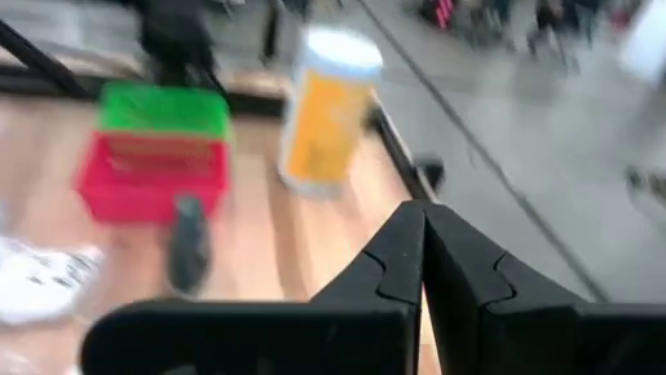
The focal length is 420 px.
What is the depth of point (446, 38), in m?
5.021
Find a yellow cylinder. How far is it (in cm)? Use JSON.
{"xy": [339, 64], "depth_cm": 51.0}
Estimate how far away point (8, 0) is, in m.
0.853
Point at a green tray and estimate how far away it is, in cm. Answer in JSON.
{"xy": [144, 109], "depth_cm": 58.2}
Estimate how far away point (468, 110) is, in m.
3.396
